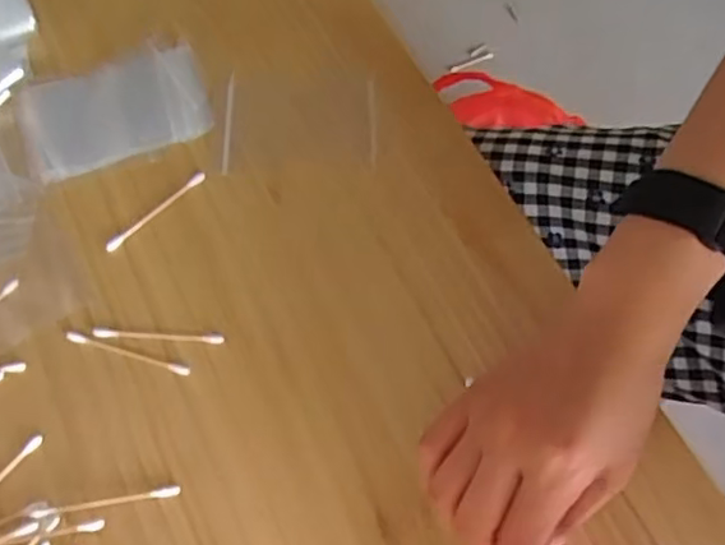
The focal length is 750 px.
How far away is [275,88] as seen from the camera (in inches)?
19.26

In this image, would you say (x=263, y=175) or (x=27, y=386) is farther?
(x=263, y=175)

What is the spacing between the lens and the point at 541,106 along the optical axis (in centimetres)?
81.1

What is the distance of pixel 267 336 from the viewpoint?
0.416 meters

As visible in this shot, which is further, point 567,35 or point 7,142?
point 567,35

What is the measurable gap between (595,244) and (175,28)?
12.48 inches

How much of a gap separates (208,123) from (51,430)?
207 millimetres

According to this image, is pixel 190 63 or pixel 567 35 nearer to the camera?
pixel 190 63

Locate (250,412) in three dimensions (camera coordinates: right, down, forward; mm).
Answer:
(-59, 74, 395)

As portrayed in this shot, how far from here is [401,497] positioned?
1.227 feet

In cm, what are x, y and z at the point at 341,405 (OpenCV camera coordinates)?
(-1.1, 7.0, 39.6)

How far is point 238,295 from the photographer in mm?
427

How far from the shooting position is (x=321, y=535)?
1.202 feet

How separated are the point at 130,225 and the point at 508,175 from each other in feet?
0.774

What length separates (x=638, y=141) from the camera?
46.9 centimetres

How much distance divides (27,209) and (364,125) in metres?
0.211

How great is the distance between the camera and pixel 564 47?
1.527m

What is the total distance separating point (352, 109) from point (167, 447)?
23.7 centimetres

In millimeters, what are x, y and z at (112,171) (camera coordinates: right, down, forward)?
(-155, -62, 466)

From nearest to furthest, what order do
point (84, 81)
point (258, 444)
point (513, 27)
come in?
point (258, 444) < point (84, 81) < point (513, 27)

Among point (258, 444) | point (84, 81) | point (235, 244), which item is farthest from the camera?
point (84, 81)

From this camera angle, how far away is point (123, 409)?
0.400 meters

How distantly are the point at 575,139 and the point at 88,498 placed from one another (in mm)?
353
